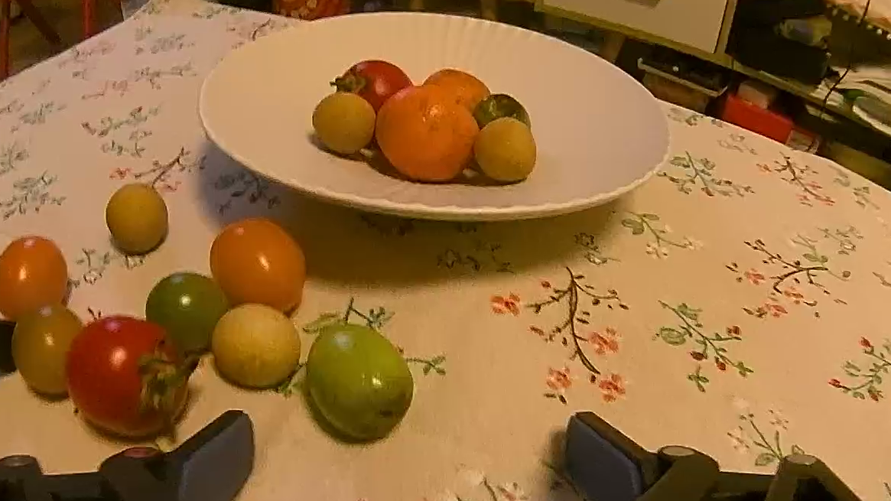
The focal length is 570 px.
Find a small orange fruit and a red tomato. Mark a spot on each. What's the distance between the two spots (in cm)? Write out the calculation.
Small orange fruit: pixel (425, 135), depth ≈ 22.1 cm
Red tomato: pixel (128, 380), depth ≈ 13.7 cm
Offset across the image ≈ 11.8 cm
Depth offset = 22.1 - 13.7 = 8.4 cm
Total distance = √(offset across the image² + depth offset²) = √(11.8² + 8.4²) = 14.5 cm
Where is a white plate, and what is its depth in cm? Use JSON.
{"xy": [599, 131], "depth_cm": 25.1}
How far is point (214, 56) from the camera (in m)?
0.371
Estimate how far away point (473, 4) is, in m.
1.142
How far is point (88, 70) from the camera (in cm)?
36.5
